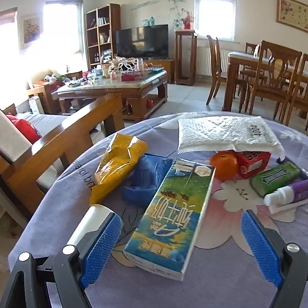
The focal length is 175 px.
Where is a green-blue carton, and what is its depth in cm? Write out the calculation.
Location: (173, 216)
Edge pixels: (147, 207), (201, 226)
Size in pixels = sqrt((201 - 147)**2 + (226 - 207)**2) = 57 px
True size ~ 4.6 cm
Depth = focal length * true size / size in pixels = 175 * 4.6 / 57 = 14.1 cm
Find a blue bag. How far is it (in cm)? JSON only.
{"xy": [148, 180], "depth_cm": 20.2}
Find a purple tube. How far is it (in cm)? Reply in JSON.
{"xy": [298, 191], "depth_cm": 17.6}
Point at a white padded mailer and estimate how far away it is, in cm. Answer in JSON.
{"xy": [227, 133], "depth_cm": 23.9}
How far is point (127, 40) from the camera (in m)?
2.94
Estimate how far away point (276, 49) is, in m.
1.19
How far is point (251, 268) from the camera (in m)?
0.14
